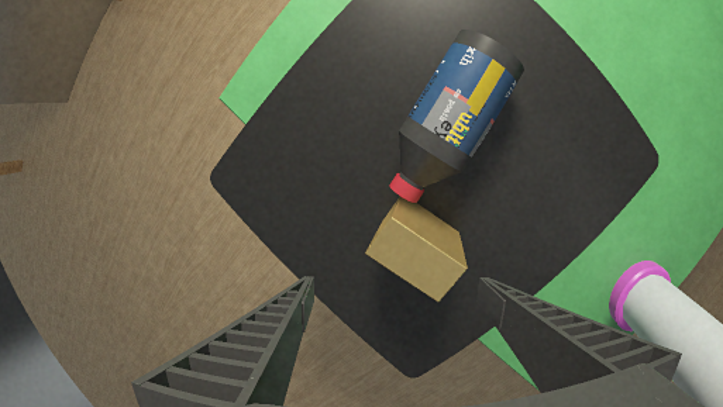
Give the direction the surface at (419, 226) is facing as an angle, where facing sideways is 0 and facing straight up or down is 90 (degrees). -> 0
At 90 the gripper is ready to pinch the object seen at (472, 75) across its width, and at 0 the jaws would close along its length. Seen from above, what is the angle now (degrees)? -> 60
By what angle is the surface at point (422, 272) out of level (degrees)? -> 0
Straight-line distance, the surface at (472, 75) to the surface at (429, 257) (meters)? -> 0.148
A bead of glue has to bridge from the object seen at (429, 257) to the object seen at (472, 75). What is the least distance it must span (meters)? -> 0.007
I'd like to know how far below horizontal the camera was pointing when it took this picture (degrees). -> 72
